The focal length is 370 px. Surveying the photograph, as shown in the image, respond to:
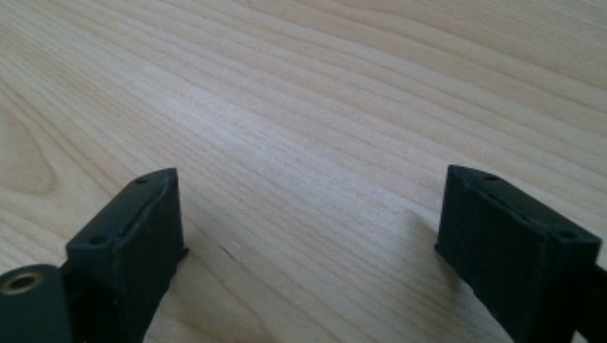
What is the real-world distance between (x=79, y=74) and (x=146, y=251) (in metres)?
0.096

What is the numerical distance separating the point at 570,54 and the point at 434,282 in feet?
0.360

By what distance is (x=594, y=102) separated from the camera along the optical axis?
138 millimetres

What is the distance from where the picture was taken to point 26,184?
0.362ft

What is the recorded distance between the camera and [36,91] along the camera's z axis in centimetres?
12.6

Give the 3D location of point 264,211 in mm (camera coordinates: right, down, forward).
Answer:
(-12, 12, 111)

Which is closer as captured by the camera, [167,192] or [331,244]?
[167,192]

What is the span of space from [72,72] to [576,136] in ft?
0.588

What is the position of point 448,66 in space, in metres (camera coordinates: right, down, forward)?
(0.054, -0.040, 0.143)

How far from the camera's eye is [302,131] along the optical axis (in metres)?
0.125

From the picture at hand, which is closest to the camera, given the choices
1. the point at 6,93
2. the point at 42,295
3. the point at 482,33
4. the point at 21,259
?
the point at 42,295

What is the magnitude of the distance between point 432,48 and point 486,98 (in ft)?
0.092

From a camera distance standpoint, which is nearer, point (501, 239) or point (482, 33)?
point (501, 239)

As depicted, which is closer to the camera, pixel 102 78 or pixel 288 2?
pixel 102 78

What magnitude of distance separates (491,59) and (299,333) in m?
0.122

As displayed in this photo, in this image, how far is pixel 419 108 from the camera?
133 mm

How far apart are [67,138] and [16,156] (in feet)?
0.054

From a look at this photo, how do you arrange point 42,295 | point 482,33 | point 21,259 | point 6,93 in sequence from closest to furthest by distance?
point 42,295 → point 21,259 → point 6,93 → point 482,33

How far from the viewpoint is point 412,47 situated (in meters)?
0.146

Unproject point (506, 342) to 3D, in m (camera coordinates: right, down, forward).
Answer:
(0.052, 0.044, 0.099)

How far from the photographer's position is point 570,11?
0.160m

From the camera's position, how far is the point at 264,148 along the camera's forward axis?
0.398 feet

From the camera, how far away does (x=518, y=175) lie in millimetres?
122
